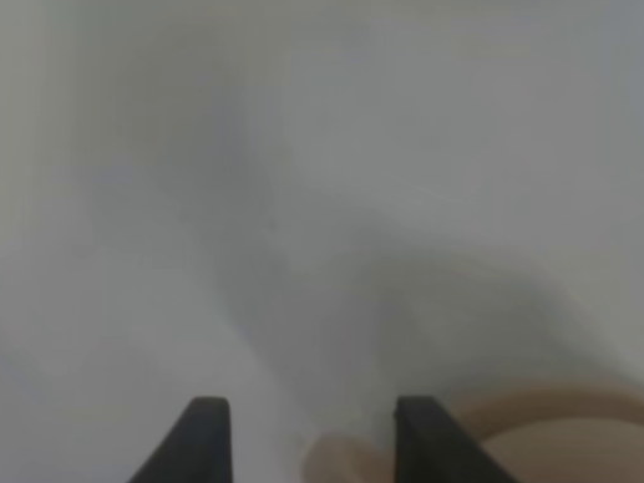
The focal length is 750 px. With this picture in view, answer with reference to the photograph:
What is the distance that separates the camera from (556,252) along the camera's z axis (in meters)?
0.197

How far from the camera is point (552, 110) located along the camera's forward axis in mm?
196

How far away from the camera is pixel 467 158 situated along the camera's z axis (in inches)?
7.74

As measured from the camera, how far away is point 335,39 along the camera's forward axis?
196mm

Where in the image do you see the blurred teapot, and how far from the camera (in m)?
(571, 451), 0.187 m

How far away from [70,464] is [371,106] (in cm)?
12.1

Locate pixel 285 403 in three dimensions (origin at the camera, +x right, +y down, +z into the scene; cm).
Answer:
(-0.9, 4.2, 19.6)

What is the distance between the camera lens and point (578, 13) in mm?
196

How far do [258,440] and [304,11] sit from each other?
0.366 feet

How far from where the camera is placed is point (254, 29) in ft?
0.642

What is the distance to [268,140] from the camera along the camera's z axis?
0.196 m

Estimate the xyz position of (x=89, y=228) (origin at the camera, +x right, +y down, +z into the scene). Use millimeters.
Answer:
(-61, -3, 196)

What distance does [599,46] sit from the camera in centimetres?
19.6

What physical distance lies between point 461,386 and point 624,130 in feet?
0.255

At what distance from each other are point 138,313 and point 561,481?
112 millimetres
